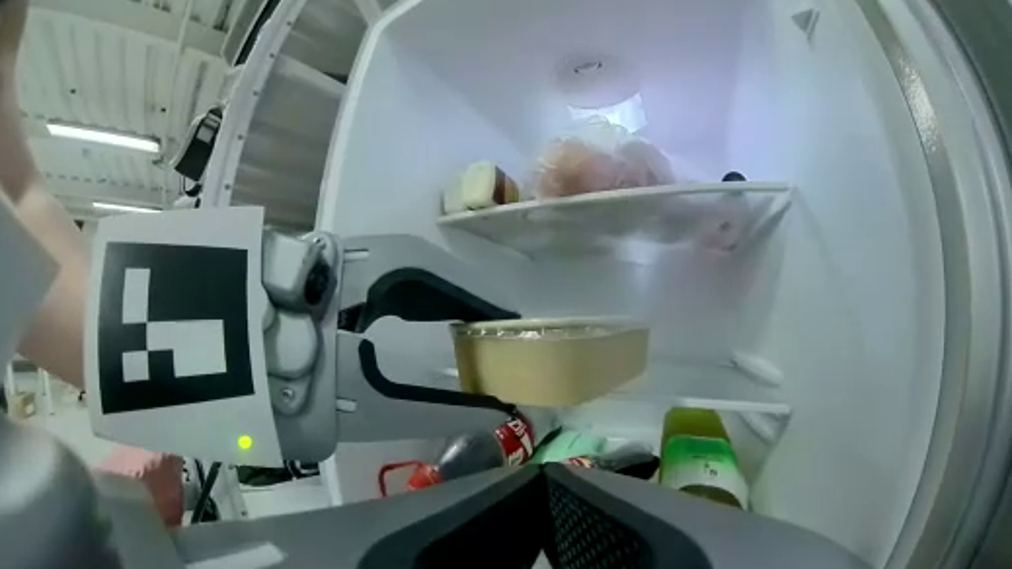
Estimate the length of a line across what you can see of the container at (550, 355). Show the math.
True size ≈ 4.6 cm
Edges: (551, 320), (551, 406)
Apparent size = 406 − 320 = 86 px
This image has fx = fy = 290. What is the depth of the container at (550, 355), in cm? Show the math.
Depth = focal length × true size ÷ apparent size = 290 × 4.6 ÷ 86 = 15.5 cm
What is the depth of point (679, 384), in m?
0.496
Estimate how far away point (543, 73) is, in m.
0.333
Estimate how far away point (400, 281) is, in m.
0.146
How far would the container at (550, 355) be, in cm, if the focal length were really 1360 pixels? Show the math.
Depth = focal length × true size ÷ apparent size = 1360 × 4.6 ÷ 86 = 72.7 cm
